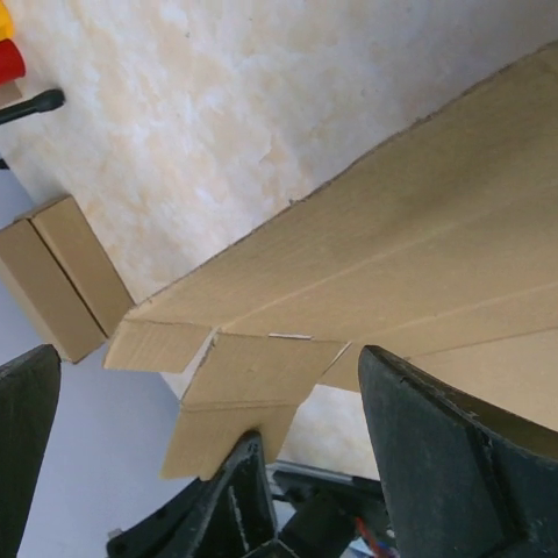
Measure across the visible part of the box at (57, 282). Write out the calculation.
Actual size ≈ 11.8 cm
Opposite edges: (21, 307), (103, 252)
Size in pixels = √((103 - 21)² + (307 - 252)²) = 99 px
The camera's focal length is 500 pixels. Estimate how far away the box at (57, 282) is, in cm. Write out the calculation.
Distance = focal length × actual size / size in pixels = 500 × 11.8 / 99 = 59.6 cm
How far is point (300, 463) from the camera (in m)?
0.577
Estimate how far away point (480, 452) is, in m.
0.080
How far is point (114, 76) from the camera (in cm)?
40.0
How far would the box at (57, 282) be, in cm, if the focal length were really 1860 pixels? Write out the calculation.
Distance = focal length × actual size / size in pixels = 1860 × 11.8 / 99 = 221.7 cm
